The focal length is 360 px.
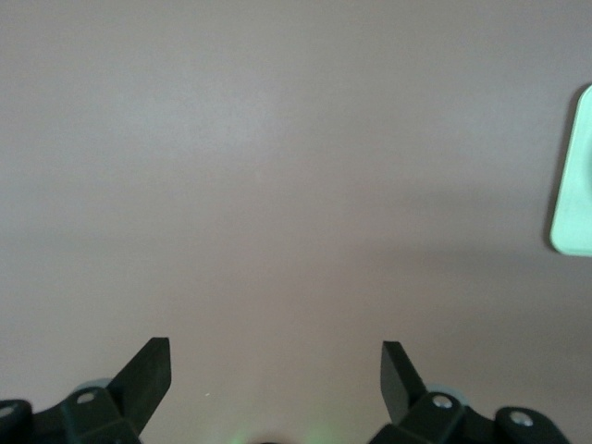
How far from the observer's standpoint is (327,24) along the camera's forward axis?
544 mm

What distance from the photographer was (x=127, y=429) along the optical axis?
0.084 metres

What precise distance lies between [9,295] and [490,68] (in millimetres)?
927

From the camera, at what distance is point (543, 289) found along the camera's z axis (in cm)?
59.6

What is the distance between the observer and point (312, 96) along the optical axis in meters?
0.566

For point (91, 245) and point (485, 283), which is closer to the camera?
point (485, 283)

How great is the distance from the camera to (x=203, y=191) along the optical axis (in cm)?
60.8

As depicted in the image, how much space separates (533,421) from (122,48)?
68.0cm

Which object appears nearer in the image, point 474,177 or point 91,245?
point 474,177

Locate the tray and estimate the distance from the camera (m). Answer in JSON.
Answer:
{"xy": [575, 177], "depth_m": 0.552}

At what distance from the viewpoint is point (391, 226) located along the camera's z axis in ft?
1.952

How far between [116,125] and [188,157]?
13.3 centimetres

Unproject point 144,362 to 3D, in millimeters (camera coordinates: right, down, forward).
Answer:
(-55, 49, 127)

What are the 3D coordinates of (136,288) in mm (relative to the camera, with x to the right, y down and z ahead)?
(-296, 113, 651)

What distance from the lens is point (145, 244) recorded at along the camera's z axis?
0.634 m

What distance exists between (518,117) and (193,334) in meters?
0.657

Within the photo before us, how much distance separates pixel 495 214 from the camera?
1.898ft
